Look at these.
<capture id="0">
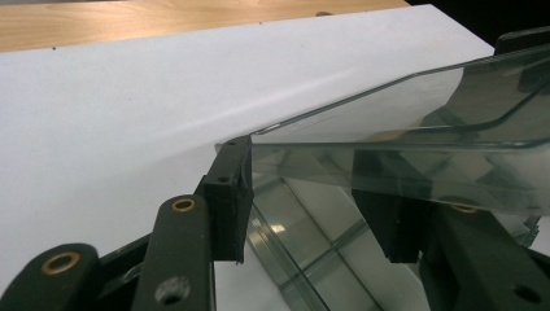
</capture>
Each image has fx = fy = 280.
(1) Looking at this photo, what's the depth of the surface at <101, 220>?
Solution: Approximately 0.155 m
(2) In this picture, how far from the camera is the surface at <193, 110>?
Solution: Approximately 0.220 m
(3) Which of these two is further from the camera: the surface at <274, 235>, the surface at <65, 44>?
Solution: The surface at <65, 44>
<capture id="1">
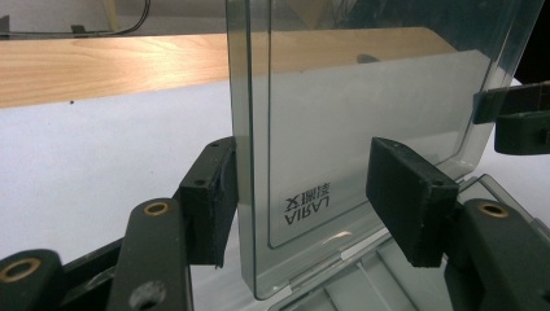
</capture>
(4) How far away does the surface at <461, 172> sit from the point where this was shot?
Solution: Approximately 0.213 m
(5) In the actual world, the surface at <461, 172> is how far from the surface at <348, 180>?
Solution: Approximately 0.134 m
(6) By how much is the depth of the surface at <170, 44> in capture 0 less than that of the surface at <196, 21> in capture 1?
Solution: 1.216 m
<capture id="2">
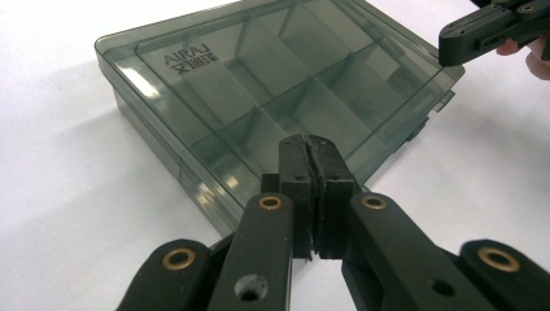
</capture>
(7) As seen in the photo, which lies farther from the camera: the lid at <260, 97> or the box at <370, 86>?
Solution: The box
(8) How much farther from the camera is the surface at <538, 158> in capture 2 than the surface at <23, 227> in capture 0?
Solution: 0.154 m
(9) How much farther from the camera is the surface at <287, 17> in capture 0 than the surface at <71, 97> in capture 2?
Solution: 0.235 m
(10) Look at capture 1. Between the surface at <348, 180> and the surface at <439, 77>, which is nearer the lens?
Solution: The surface at <348, 180>
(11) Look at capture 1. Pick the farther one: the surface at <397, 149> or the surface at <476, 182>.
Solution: The surface at <476, 182>
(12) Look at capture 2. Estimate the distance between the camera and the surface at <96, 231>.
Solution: Approximately 0.136 m
